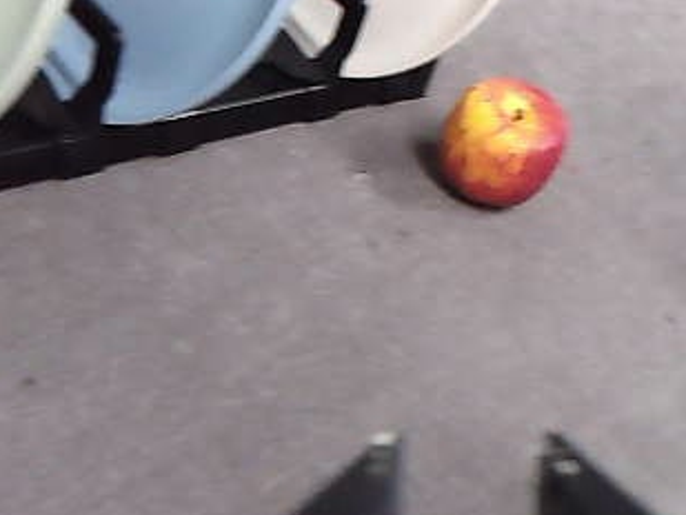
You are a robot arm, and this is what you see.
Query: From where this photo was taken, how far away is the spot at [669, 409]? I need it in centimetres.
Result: around 51.7 centimetres
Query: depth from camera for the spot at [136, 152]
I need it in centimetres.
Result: around 53.2 centimetres
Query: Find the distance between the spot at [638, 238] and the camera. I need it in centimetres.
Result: around 61.8 centimetres
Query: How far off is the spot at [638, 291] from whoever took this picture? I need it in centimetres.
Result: around 57.9 centimetres
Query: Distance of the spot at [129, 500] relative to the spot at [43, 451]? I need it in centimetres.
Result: around 3.8 centimetres
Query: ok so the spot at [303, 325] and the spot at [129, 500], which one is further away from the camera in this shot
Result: the spot at [303, 325]
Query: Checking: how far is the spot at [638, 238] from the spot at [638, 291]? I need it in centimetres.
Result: around 5.2 centimetres
